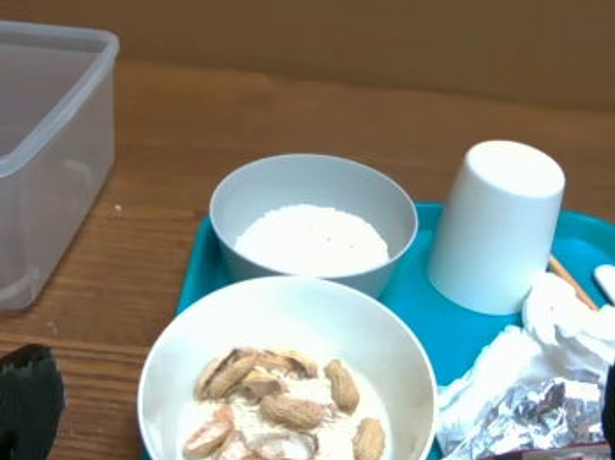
Prompt: With pixel rows counted downward from the top edge, which has the smaller row number, the crinkled foil wrapper or the matte cylindrical cup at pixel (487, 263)?
Response: The matte cylindrical cup

Prompt: Which border of the frame, right or left, lies furthest from the matte cylindrical cup?
Response: Left

